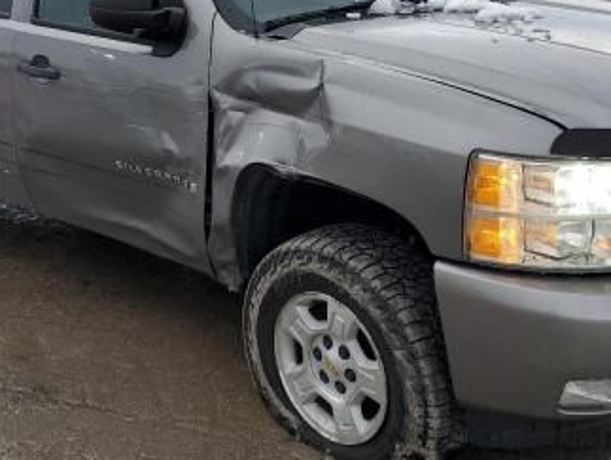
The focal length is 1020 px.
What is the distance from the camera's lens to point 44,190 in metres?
4.31

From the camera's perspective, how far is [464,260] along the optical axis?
9.14ft

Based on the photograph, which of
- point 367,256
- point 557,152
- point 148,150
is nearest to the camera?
point 557,152

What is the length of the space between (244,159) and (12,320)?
1.81m

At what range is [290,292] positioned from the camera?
328cm

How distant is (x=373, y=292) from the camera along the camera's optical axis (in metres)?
3.02

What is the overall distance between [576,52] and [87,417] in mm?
2105

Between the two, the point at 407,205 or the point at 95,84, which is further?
the point at 95,84

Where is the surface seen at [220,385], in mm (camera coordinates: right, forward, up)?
(-325, 3950, -590)

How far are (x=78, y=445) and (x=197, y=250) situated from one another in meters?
0.77

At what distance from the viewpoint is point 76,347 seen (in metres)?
4.30

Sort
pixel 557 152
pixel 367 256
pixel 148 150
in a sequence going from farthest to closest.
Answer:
pixel 148 150, pixel 367 256, pixel 557 152

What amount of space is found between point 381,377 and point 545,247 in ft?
2.29

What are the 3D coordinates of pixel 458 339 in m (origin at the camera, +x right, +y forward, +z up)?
(0.42, 2.83, -0.30)

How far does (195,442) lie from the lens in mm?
3532

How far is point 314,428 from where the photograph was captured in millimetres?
3385

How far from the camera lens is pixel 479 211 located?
2723 millimetres

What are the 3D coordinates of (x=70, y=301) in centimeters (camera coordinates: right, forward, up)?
(-109, 479, -33)

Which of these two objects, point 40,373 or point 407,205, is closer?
point 407,205

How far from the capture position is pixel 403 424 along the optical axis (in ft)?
10.1

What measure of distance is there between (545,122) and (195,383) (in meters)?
1.89

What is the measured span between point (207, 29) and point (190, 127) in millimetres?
344
